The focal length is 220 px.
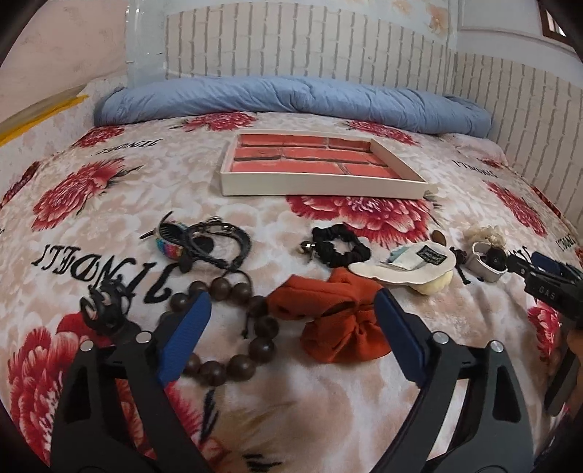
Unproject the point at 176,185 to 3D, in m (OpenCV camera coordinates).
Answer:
(-0.183, -0.074, 0.320)

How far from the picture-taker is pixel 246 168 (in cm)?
37.1

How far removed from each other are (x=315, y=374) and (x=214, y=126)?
26.47 inches

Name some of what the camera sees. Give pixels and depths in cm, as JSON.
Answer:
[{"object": "tray", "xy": [321, 187], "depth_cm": 31.1}]

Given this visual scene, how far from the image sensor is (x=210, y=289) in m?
0.18

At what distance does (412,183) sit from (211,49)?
1.26 meters

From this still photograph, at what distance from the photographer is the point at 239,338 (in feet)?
0.51

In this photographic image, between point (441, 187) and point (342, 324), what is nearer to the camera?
point (342, 324)

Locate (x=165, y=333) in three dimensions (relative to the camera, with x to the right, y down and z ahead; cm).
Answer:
(-4.9, 4.0, 7.1)

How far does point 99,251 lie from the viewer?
0.20 meters

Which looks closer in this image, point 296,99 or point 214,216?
point 214,216

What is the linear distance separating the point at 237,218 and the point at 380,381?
0.23 meters

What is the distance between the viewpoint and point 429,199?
0.36 metres

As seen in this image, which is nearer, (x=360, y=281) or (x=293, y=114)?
(x=360, y=281)

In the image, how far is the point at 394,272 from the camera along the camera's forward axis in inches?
7.02

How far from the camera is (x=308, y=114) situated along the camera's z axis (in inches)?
31.29

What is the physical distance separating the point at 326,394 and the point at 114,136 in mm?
1006

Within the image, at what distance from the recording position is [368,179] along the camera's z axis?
309 mm
